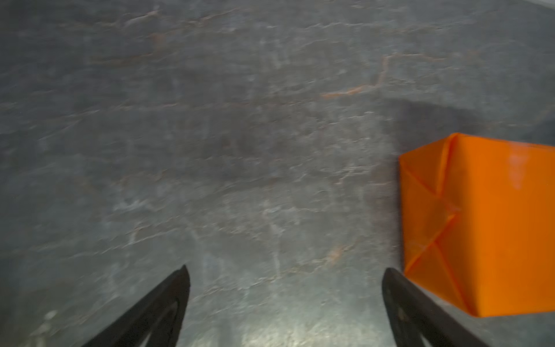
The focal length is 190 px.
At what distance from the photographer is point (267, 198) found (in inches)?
8.05

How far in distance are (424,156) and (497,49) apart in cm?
24.7

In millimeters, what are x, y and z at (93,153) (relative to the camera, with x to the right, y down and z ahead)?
(-177, -15, 184)

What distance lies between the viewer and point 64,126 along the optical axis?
183 millimetres

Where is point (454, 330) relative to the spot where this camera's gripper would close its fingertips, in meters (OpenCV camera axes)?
(0.054, -0.005, -0.034)

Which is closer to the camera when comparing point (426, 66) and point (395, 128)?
point (395, 128)

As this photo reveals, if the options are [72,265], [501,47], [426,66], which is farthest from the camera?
[501,47]

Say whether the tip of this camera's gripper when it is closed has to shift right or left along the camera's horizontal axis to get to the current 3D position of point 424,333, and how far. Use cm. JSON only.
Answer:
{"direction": "right", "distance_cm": 5.1}

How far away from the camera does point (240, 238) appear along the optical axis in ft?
0.641

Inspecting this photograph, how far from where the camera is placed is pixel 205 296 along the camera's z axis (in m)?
0.184

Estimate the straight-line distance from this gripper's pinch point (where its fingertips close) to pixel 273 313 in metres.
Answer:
0.126

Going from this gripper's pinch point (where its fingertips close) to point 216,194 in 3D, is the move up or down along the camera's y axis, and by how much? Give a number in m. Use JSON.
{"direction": "up", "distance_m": 0.028}

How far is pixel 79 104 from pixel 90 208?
0.310 feet

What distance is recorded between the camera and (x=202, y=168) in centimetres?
19.8

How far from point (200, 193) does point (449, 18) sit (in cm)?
40.0

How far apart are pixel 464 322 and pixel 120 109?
0.429 meters

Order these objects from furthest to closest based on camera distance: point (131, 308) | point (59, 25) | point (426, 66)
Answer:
point (426, 66), point (59, 25), point (131, 308)

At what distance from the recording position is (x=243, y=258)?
194 mm

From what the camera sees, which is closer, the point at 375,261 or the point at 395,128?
the point at 375,261

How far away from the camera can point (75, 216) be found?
175mm

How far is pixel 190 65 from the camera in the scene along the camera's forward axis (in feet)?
0.685

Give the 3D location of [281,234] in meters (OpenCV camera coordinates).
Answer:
(0.000, 0.061, 0.202)

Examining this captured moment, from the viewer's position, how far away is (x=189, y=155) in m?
0.197

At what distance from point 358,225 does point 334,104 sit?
133 mm

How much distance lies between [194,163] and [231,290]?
122 millimetres

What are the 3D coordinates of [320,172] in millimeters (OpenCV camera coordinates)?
(44, 2, 217)
